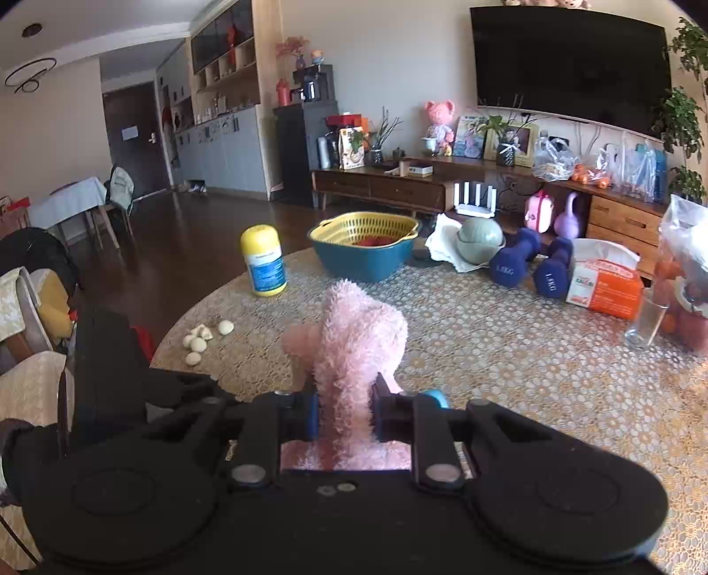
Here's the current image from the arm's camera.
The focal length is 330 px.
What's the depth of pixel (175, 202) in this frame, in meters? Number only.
4.01
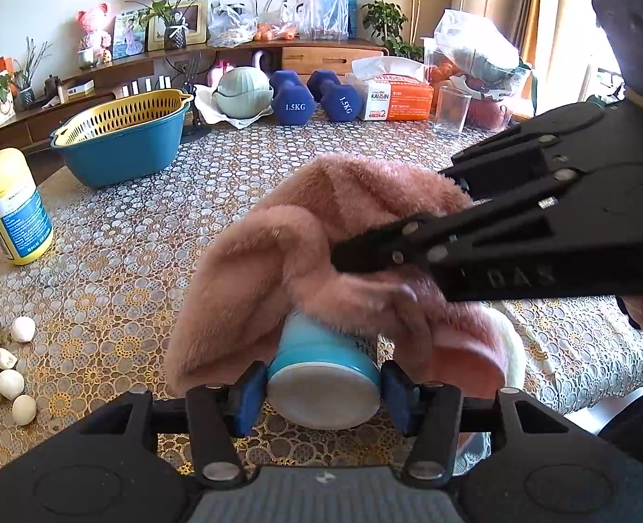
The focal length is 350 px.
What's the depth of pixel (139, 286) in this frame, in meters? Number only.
0.25
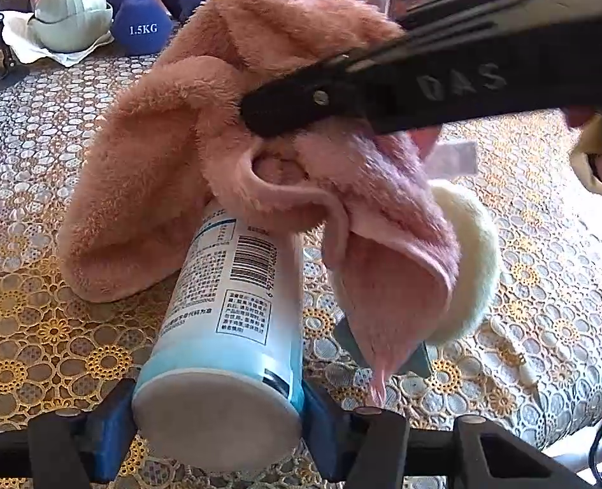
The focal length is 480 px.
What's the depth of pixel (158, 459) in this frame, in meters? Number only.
0.17
